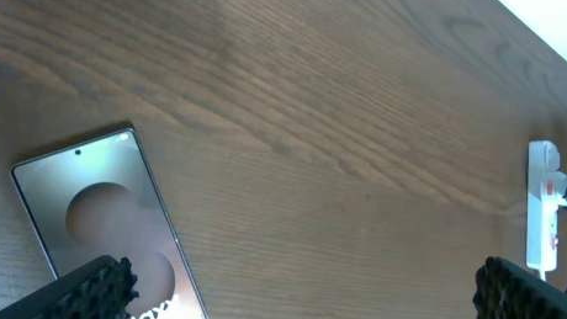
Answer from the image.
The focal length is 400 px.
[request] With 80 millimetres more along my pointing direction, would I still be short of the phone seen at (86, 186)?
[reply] yes
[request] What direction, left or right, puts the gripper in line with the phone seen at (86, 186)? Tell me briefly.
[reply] Easy: left.
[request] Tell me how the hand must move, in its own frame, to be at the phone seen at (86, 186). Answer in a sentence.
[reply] The gripper should go 146 millimetres left, 75 millimetres down and 155 millimetres forward.
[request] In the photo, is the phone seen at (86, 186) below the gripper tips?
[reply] No.
